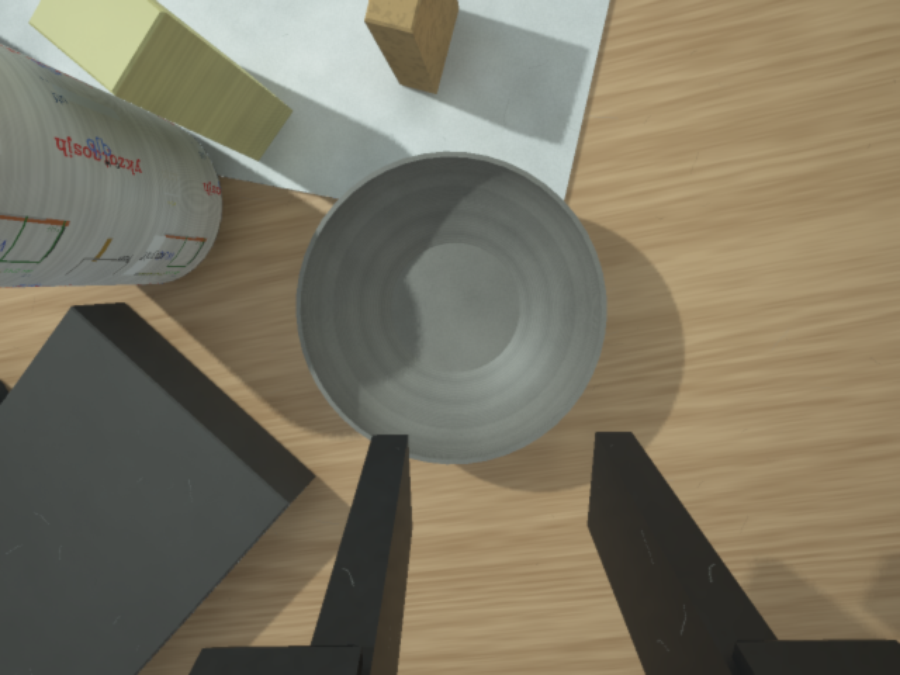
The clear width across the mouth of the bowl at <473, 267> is 11.2 cm.
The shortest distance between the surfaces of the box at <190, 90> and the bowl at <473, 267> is 5.1 cm.
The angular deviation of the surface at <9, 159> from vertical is 0 deg.
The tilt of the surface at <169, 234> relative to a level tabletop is 90 deg.
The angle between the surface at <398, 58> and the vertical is 0 deg.
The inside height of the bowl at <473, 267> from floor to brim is 3.1 cm.
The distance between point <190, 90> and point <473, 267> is 11.7 cm.
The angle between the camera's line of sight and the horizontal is 80 deg.
